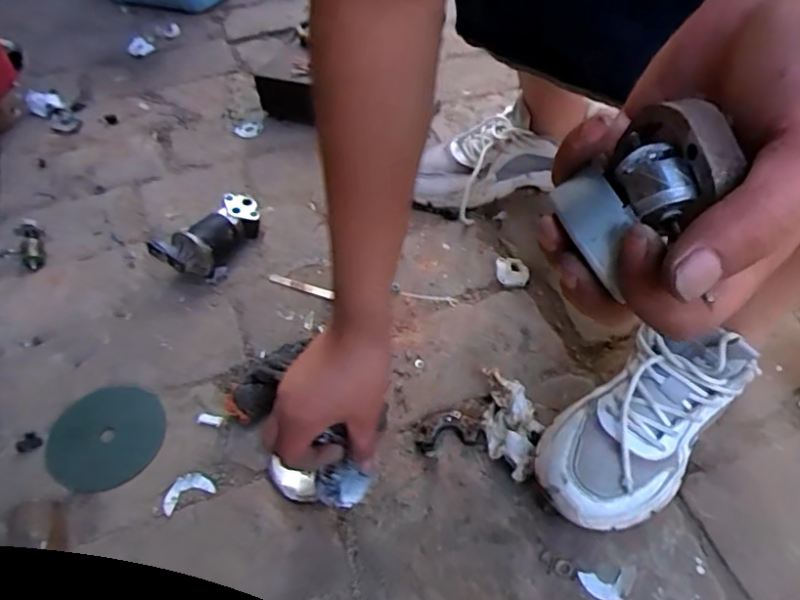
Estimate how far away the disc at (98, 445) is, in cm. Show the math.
Endpoints: (47, 437), (164, 437)
Actual span ≈ 10.8 cm
Span in pixels = 164 − 47 = 117 px
Focal length ≈ 590 px
Distance = focal length × actual span / span in pixels = 590 × 10.8 / 117 = 54.5 cm
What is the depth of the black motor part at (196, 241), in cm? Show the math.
Endpoints: (158, 259), (255, 199)
Actual span ≈ 13.1 cm
Span in pixels = √((255 − 158)² + (259 − 199)²) = 114 px
Distance = focal length × actual span / span in pixels = 590 × 13.1 / 114 = 67.8 cm
